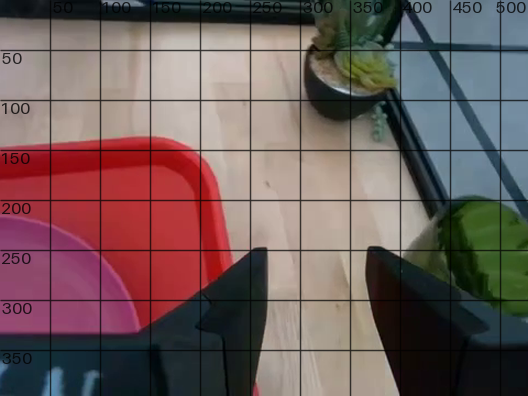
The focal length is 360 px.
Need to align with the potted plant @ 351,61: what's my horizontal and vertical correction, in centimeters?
6.3 centimetres right; 6.1 centimetres up.
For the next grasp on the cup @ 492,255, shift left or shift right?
Right.
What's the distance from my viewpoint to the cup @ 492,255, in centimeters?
26.8 centimetres.
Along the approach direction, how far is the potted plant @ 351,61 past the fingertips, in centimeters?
30.5 centimetres.
